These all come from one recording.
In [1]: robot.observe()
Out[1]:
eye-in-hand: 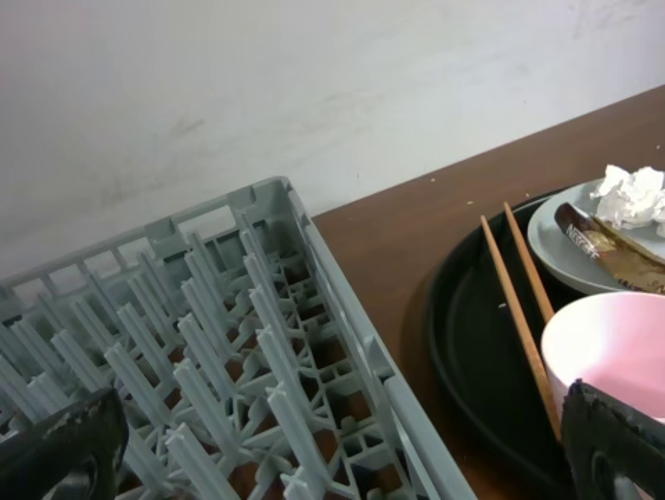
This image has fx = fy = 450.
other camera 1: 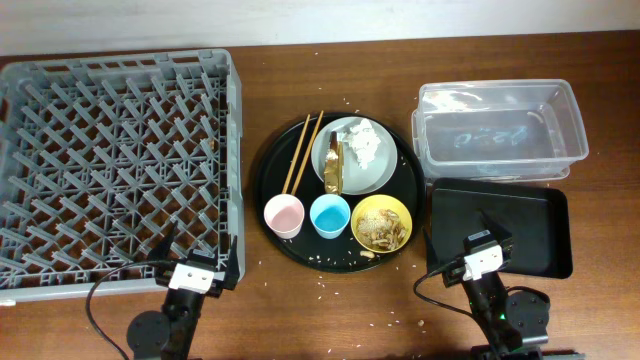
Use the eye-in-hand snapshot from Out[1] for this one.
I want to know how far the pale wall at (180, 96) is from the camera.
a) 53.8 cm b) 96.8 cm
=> a) 53.8 cm
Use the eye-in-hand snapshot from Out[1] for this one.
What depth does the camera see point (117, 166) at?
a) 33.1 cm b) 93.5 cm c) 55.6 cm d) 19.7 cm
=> c) 55.6 cm
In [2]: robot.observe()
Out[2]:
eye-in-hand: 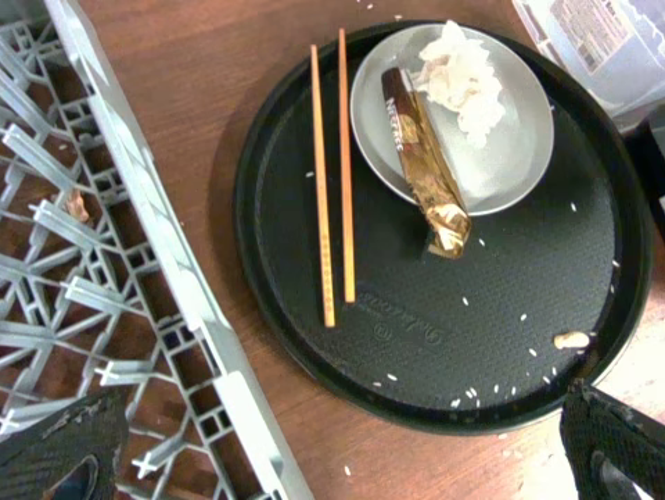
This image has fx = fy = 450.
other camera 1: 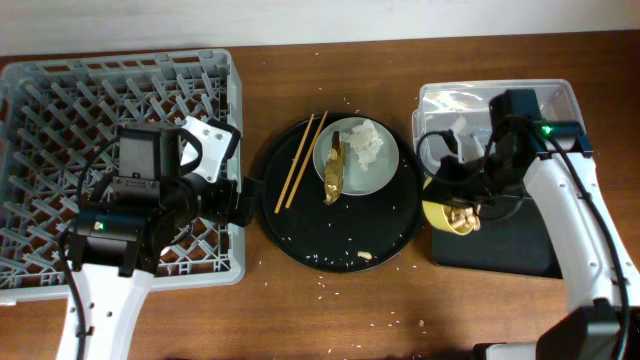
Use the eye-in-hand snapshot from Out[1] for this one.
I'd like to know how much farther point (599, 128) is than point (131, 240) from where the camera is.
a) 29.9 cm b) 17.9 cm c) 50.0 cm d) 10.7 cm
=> d) 10.7 cm
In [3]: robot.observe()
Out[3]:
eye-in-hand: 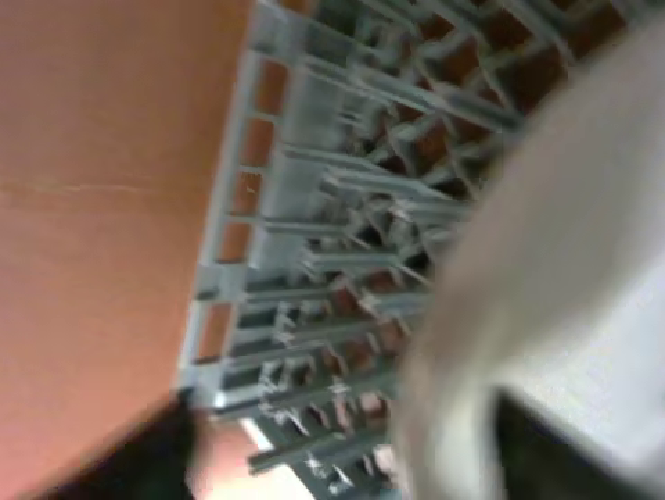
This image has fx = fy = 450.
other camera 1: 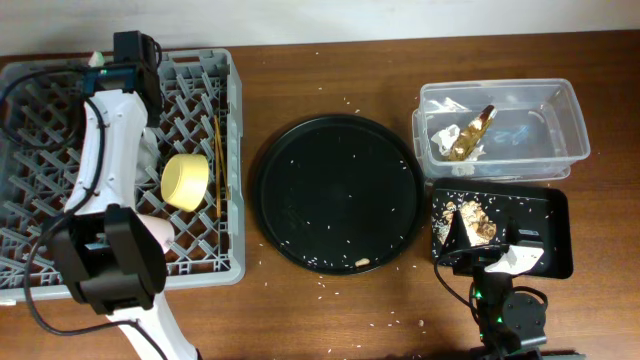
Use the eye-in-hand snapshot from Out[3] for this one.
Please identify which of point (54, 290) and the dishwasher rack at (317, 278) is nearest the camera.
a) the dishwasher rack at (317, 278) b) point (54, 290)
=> a) the dishwasher rack at (317, 278)
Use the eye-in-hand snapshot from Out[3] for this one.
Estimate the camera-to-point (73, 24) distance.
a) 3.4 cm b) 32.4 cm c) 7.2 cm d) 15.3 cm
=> b) 32.4 cm
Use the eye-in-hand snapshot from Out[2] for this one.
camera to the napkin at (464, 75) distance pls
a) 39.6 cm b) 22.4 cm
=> a) 39.6 cm
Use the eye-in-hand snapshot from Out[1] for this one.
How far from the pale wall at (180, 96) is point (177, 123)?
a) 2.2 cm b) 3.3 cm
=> b) 3.3 cm
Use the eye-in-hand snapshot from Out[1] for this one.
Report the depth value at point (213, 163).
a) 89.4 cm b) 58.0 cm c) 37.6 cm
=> b) 58.0 cm
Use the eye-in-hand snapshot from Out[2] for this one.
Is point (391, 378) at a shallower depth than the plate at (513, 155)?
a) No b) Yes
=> b) Yes
